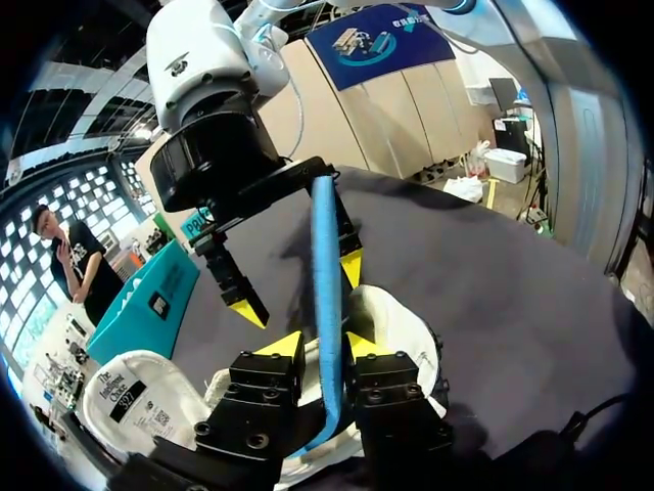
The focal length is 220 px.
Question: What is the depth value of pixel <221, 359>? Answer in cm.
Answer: 27.0

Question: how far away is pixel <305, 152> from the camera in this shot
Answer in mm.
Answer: 1898

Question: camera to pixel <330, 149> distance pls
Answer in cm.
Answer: 191.4

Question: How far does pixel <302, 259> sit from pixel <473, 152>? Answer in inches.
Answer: 89.1

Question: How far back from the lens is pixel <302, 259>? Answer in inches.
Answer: 15.7

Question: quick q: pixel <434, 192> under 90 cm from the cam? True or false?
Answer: true

